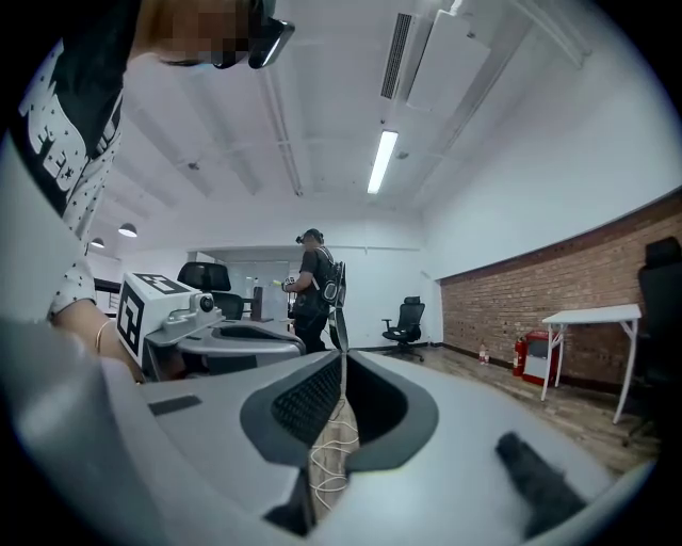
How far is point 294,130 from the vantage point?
1.955m

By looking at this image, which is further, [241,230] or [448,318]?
[241,230]

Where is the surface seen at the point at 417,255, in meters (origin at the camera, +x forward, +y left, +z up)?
(3.475, -1.667, 0.361)

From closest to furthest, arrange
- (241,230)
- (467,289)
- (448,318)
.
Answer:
(467,289)
(448,318)
(241,230)

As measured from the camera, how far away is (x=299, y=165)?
8.930ft

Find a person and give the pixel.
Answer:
[315, 286]

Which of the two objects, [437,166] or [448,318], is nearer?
[437,166]

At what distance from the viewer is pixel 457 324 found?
259.7 centimetres

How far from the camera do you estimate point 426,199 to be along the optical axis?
328.0cm

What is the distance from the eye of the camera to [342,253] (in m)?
3.427

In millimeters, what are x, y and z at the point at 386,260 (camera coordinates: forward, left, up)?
(3424, -913, 227)

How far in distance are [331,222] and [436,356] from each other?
3.432 metres

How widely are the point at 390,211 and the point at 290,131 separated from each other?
105.12 inches

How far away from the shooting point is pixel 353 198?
359.5 centimetres

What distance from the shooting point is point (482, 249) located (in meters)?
1.968

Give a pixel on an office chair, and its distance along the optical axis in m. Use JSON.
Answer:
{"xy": [407, 319], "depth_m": 2.880}

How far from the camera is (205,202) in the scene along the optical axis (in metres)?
3.441

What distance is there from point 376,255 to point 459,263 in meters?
1.664

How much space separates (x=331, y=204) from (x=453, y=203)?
2.577 metres
